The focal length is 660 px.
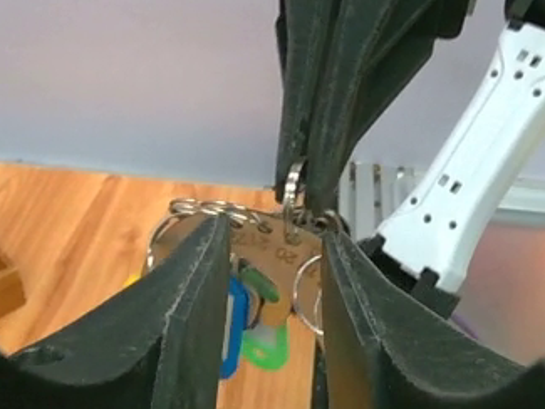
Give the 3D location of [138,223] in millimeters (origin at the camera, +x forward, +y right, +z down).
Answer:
(720, -147, 20)

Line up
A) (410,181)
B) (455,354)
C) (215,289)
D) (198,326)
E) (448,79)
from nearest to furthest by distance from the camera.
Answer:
(455,354), (198,326), (215,289), (448,79), (410,181)

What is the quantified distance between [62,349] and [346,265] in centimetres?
5.4

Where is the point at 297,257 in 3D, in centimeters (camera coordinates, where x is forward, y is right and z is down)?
(17.4, 0.7, 1.4)

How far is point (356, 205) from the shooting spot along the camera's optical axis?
760 millimetres

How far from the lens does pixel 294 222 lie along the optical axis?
0.556 ft

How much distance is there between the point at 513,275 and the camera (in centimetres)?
68.7

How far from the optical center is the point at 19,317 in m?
0.615

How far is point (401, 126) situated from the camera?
2.574 ft

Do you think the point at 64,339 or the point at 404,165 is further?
the point at 404,165

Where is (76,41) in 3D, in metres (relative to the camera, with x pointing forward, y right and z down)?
(0.743, -0.226, -0.189)

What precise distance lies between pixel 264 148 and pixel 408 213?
361 mm

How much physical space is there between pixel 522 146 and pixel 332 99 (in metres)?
0.331

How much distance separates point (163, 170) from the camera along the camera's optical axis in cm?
84.9

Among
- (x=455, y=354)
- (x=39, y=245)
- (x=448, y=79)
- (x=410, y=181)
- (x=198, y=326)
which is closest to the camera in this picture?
(x=455, y=354)

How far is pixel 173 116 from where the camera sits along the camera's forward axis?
31.31 inches

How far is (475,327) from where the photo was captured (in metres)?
0.633

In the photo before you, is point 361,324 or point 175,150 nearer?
point 361,324

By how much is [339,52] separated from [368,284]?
0.074m

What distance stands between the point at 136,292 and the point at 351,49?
87 mm

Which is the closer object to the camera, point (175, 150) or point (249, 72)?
point (249, 72)

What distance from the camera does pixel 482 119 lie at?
1.511ft

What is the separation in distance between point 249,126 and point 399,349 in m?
0.725
